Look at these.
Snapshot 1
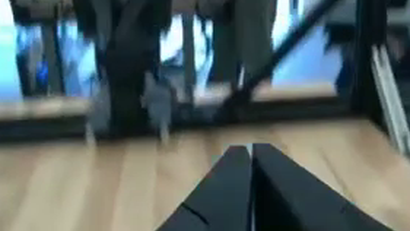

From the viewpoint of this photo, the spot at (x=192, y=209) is 7.4 cm away.
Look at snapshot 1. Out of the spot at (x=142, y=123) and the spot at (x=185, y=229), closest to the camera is the spot at (x=185, y=229).
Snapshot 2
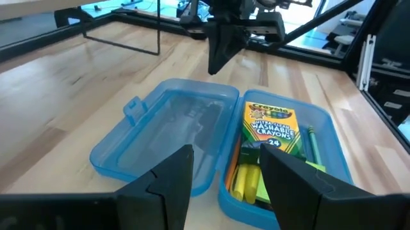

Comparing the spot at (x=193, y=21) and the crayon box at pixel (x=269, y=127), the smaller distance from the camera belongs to the crayon box at pixel (x=269, y=127).
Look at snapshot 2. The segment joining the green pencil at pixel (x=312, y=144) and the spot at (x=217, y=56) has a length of 20.1 cm.
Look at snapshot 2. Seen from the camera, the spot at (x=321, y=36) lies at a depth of 195.5 cm.
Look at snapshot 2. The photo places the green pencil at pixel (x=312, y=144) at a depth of 31.1 cm.
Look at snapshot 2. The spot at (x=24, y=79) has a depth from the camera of 35.0 cm.
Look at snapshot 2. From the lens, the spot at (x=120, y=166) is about 24.3 cm away.
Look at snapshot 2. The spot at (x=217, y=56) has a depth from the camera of 33.7 cm.
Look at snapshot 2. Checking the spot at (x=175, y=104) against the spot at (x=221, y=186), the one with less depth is the spot at (x=221, y=186).
